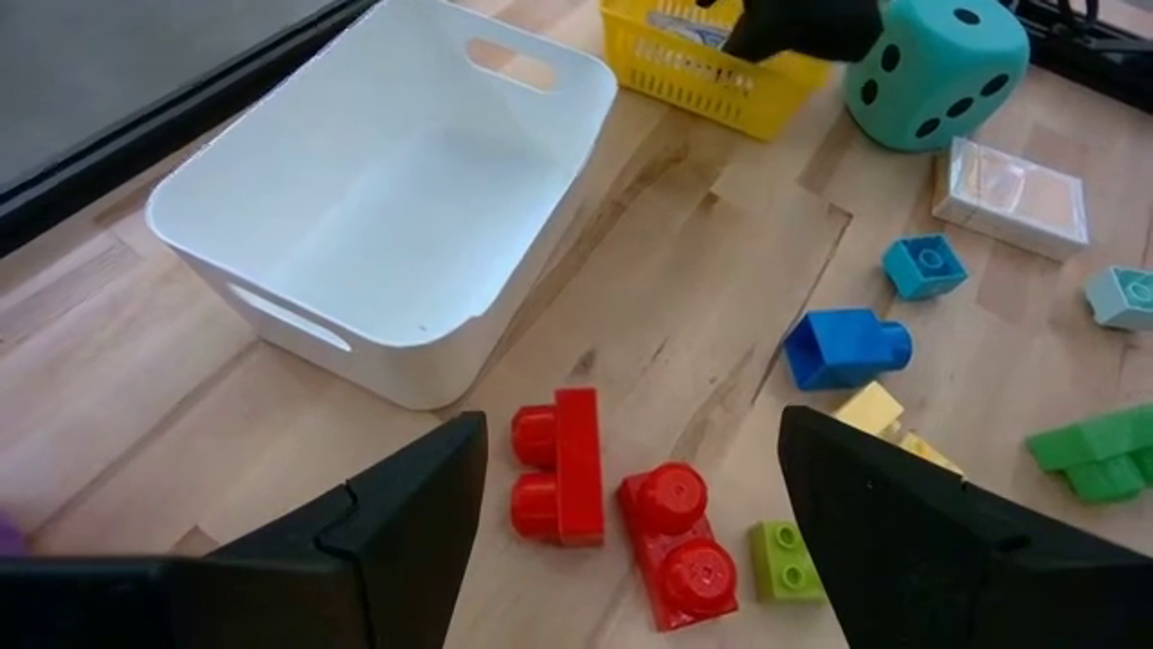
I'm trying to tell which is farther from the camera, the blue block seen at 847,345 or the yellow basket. It would be the yellow basket.
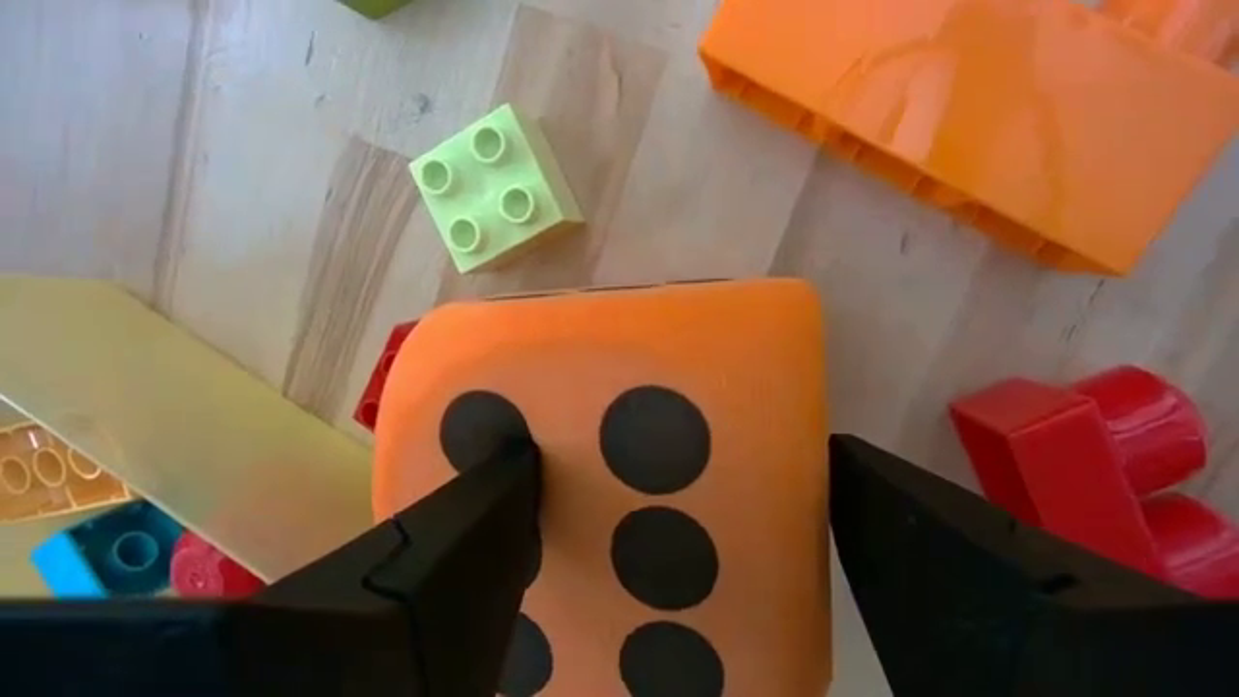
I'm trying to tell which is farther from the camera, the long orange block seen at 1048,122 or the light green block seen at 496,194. It would be the light green block.
